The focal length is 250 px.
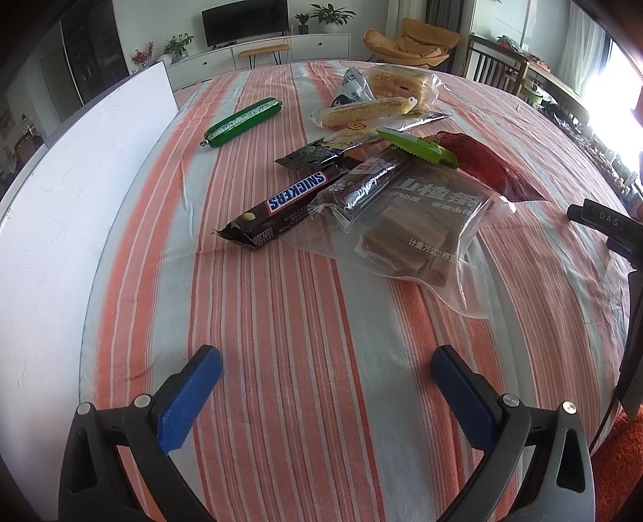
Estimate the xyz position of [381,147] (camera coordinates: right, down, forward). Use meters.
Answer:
(0.050, -0.114, 0.195)

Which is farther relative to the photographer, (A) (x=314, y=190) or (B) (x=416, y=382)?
(A) (x=314, y=190)

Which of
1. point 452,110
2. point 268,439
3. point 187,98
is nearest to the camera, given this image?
point 268,439

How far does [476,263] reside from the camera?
0.138 meters

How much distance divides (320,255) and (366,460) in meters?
0.110

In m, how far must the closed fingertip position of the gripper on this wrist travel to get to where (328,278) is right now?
0.034

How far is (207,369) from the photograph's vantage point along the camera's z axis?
9.4 centimetres

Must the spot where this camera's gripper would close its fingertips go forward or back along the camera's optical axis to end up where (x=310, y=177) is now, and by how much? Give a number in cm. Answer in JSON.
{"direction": "forward", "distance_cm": 2.1}

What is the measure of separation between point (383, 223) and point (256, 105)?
0.200m

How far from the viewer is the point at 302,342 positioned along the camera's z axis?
0.117 meters

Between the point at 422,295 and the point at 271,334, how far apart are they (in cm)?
8.2

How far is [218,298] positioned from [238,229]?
0.040 m

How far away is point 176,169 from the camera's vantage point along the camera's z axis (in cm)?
19.1

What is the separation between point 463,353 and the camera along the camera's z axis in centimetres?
11.1

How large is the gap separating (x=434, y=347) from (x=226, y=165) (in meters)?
0.206

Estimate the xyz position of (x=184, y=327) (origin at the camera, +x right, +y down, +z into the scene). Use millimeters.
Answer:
(-77, 28, 119)

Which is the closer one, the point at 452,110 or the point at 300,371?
the point at 300,371

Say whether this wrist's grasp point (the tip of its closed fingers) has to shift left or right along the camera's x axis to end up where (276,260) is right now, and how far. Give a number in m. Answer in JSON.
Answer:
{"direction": "left", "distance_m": 0.027}

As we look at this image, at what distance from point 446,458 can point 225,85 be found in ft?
1.791

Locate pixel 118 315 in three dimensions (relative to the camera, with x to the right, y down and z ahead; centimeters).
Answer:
(-13.7, 2.6, 12.1)

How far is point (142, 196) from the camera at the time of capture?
0.175 meters

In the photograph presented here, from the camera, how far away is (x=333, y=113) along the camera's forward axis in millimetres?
202

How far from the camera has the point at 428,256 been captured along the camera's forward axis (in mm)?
114

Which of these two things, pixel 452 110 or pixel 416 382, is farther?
pixel 452 110

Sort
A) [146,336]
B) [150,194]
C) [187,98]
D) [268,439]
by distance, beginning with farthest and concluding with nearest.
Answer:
[187,98]
[150,194]
[146,336]
[268,439]

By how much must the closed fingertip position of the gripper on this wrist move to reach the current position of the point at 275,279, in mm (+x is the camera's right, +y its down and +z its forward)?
(-26, -33, 3)

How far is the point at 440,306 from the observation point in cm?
12.5
